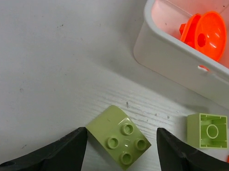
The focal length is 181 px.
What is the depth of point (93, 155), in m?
0.153
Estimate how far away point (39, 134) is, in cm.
14.4
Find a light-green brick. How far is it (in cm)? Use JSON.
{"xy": [119, 142], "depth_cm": 14.1}
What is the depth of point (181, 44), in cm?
12.2
